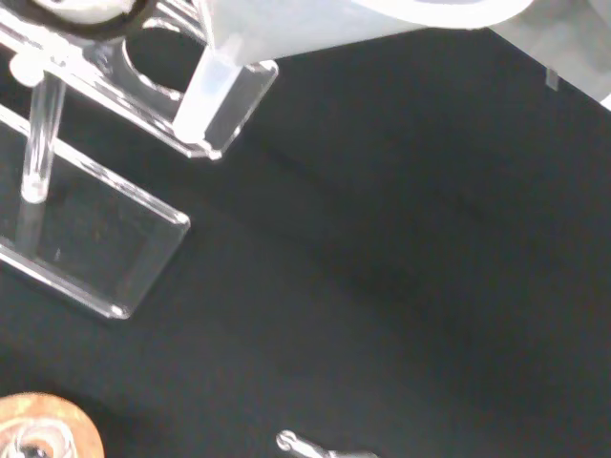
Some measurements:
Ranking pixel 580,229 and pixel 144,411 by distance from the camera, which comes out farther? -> Pixel 580,229.
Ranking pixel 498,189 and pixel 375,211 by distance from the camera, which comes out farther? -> Pixel 498,189.
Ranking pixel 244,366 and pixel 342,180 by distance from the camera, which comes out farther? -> Pixel 342,180.
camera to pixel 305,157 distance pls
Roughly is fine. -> Roughly 22 in.
